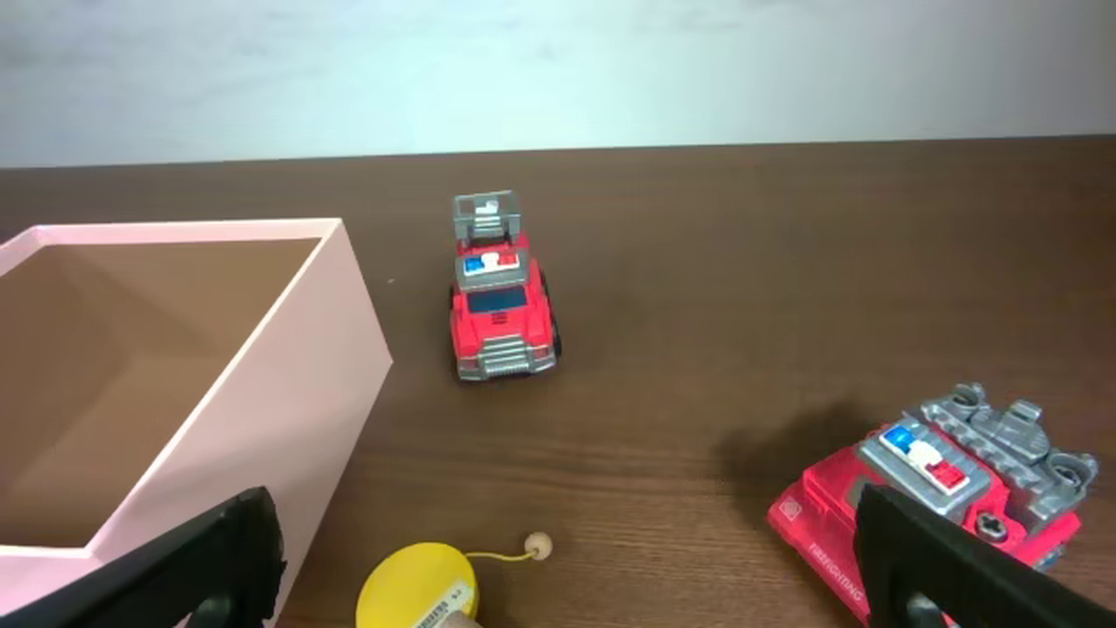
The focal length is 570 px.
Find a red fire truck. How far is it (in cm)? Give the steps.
Location: (501, 316)
Opposite edges: (487, 194), (510, 374)
Span in pixels = √((510 − 487)² + (374 − 194)²) = 181 px
True span ≈ 10.8 cm
Distance from the camera = focal length × true span / span in pixels = 570 × 10.8 / 181 = 34.0 cm
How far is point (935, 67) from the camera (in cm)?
52.9
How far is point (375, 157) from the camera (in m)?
0.626
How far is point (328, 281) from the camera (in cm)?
28.1
